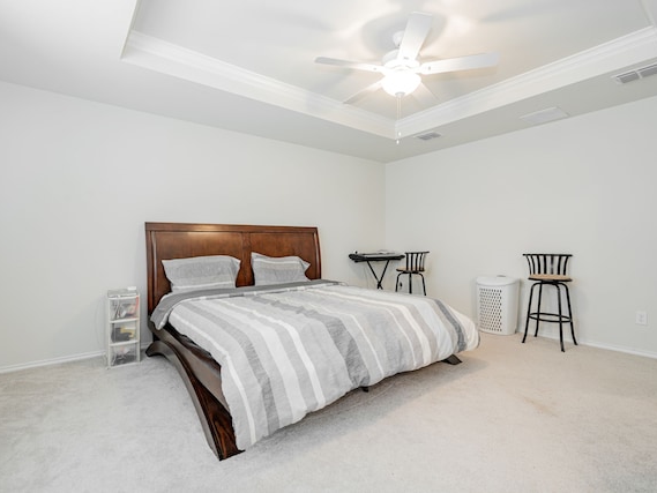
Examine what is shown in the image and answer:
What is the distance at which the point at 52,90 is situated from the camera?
9.64 feet

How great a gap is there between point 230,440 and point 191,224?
7.98ft

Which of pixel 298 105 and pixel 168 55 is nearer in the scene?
pixel 168 55

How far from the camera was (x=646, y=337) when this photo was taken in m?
3.30

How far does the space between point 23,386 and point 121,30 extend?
8.33ft

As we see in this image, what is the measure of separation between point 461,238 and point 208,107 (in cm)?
342

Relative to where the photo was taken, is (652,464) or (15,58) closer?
(652,464)

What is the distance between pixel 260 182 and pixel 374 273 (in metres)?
2.23

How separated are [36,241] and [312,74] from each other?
2.74 metres

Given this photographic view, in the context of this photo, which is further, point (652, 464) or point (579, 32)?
point (579, 32)

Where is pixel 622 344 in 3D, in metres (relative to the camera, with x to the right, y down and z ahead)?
(2.79, 0.93, 3.42)

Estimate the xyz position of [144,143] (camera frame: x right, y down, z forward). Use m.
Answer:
(-1.80, -1.01, 3.43)

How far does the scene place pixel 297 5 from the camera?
2.24 m

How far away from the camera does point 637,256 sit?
3.34m

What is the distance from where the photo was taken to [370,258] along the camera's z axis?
4.92 m

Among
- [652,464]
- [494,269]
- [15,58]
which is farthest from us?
[494,269]

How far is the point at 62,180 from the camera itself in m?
3.01

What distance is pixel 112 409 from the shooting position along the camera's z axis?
7.20ft

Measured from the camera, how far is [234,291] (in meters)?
3.22

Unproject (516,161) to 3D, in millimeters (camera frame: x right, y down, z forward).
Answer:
(2180, -992, 4154)

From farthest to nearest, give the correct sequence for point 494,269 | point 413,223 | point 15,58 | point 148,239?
point 413,223 → point 494,269 → point 148,239 → point 15,58

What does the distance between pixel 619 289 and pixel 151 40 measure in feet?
15.1

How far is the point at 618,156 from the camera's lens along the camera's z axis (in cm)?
345
